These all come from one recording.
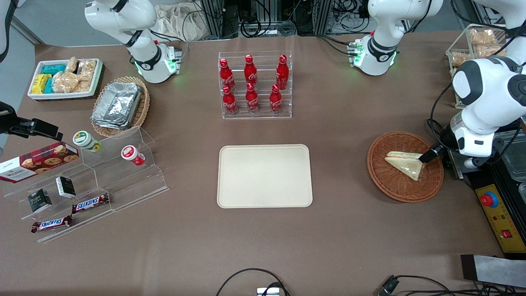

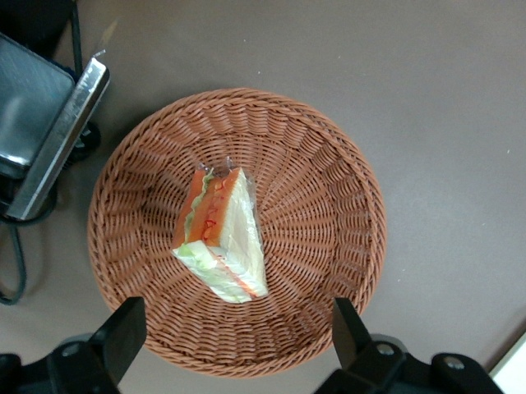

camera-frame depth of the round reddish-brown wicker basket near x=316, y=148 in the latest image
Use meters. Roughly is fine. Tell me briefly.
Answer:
It's 0.32 m away.
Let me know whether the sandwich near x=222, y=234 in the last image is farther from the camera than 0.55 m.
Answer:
nope
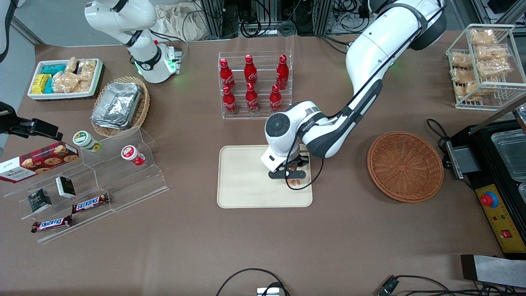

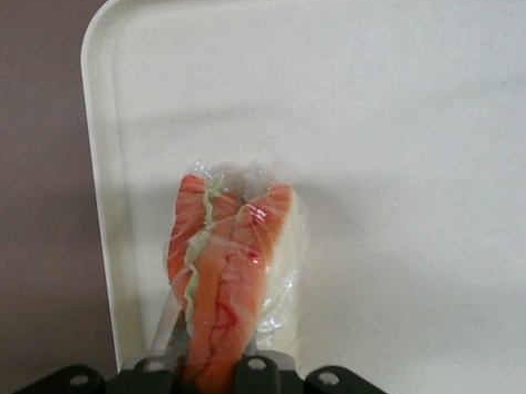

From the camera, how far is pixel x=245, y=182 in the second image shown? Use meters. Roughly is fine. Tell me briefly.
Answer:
Depth: 0.32 m.
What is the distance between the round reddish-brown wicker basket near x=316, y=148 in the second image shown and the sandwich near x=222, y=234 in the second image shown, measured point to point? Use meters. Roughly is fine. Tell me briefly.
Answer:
I'd say 0.14 m.
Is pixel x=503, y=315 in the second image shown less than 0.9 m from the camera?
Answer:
yep
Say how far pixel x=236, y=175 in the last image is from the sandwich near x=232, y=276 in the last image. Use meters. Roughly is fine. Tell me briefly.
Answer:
Around 0.08 m, point to point.
